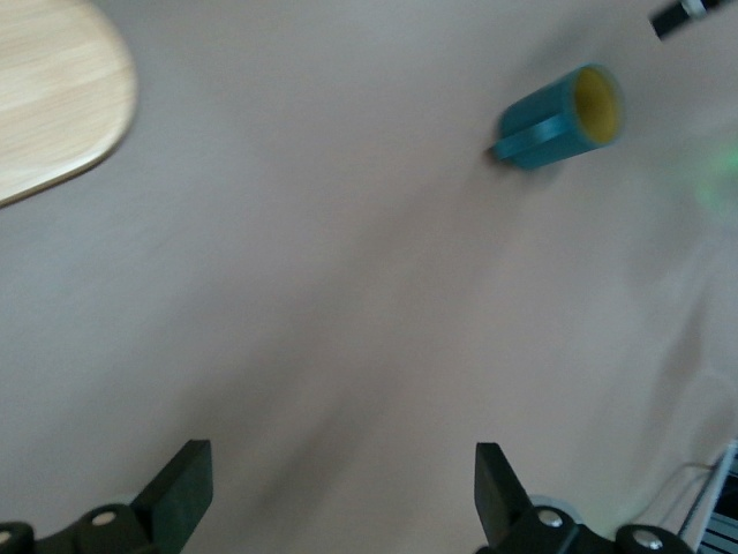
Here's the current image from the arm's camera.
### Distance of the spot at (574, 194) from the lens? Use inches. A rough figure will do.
About 22 in

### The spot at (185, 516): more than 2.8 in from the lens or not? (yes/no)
Yes

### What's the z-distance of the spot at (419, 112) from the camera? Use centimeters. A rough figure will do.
About 44 cm

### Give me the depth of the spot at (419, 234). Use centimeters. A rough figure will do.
About 43 cm

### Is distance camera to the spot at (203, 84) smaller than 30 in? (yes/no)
Yes

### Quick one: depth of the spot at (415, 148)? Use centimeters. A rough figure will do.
About 44 cm

